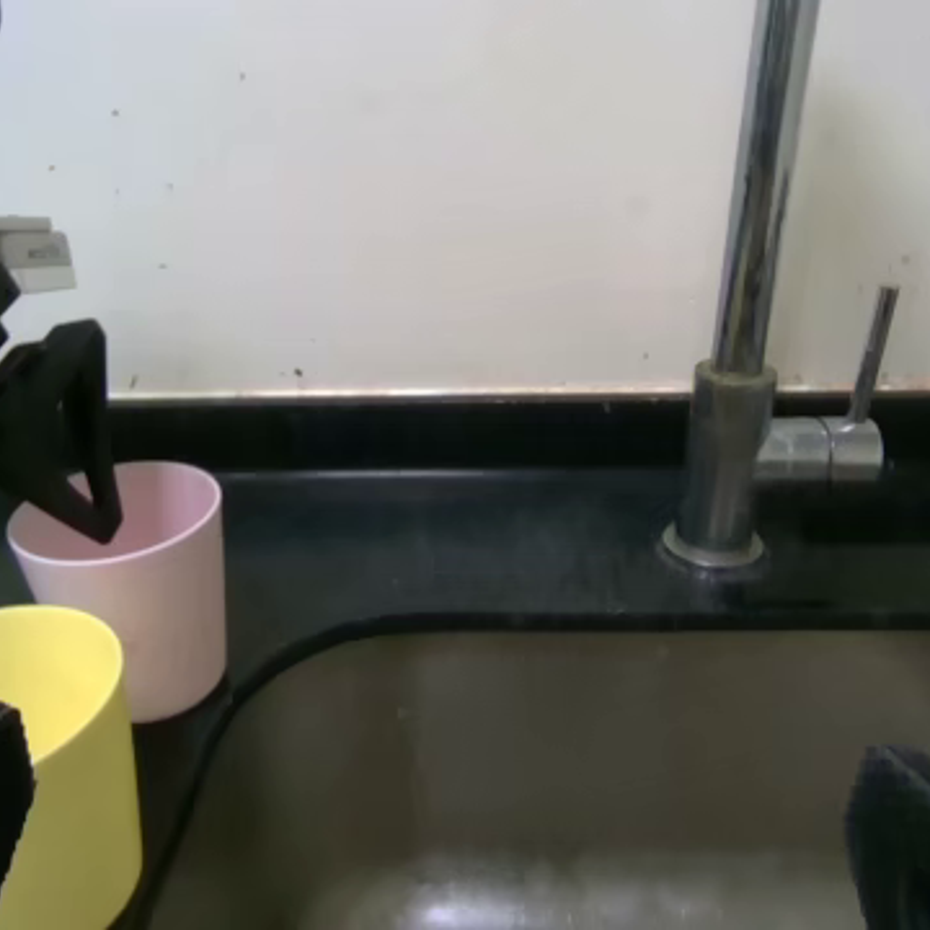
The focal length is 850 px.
If the box drawn around the yellow cup @ (81, 815) is expanded until it covers the faucet @ (755, 285) too, which vertical edge of the box stays where it was, the left or right one?
left
Leave the leftmost of the two items and take the other. Which one gets taken, the faucet @ (755, 285) or the yellow cup @ (81, 815)?
the faucet
